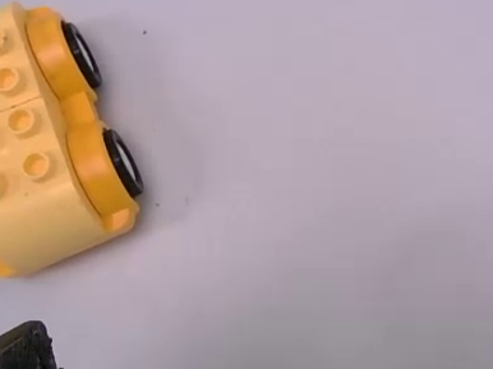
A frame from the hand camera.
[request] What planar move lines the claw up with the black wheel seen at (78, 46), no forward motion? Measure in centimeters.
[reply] left by 8.1 centimetres, up by 3.1 centimetres
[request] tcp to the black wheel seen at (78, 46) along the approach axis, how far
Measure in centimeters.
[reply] 11.4 centimetres
